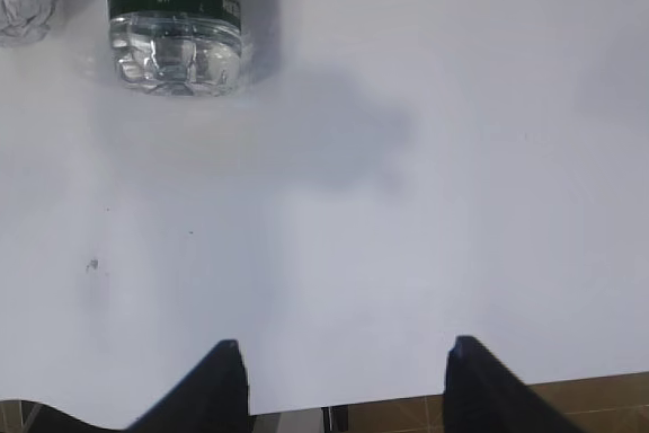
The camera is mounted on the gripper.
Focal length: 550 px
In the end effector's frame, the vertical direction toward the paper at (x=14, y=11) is up.
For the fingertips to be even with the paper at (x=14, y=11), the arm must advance 0.19 metres.
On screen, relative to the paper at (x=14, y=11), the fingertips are lower.
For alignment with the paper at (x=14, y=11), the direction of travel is left.
